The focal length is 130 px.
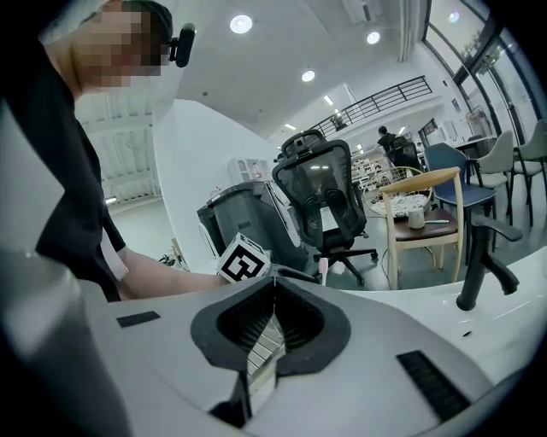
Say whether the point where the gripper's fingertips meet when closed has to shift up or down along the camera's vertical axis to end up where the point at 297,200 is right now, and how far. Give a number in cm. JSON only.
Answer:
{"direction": "up", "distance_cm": 14.8}

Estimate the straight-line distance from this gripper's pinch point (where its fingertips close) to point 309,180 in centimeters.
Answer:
80.2

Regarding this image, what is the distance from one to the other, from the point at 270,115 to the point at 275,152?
319.3 cm

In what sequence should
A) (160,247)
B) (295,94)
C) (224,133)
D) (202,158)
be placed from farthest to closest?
(295,94) > (160,247) > (224,133) > (202,158)

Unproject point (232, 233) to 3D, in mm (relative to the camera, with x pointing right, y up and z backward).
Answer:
(-378, -180, -1120)

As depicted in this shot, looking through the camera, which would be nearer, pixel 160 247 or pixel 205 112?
pixel 205 112

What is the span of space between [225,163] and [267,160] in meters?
1.17

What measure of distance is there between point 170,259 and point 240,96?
6.06m

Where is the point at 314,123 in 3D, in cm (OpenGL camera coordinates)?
(195.9, 452.4, -557.5)

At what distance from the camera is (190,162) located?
1.86m

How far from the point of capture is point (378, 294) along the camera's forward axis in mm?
241

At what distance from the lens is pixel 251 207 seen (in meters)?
1.04

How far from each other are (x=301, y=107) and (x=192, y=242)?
7058mm

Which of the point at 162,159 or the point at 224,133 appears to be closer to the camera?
the point at 162,159

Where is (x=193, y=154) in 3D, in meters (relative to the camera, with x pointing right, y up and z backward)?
(-1.427, 1.042, -1.934)

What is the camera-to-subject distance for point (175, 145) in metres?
1.07

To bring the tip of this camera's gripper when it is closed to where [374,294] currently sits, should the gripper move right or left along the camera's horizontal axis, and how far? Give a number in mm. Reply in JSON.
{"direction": "right", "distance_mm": 262}

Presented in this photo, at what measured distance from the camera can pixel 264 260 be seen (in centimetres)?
18.7

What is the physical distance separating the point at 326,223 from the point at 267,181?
0.71 m

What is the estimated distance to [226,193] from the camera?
1.02m

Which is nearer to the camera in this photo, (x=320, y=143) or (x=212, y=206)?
(x=320, y=143)

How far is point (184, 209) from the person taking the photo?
3.452ft

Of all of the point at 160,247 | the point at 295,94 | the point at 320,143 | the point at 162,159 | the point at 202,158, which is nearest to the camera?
the point at 320,143

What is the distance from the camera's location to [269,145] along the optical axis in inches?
155.00

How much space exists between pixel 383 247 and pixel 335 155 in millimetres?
1109

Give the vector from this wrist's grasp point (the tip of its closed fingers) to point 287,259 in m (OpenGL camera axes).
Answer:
(0.126, -0.389, -1.074)

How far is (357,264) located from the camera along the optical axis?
1.06 metres
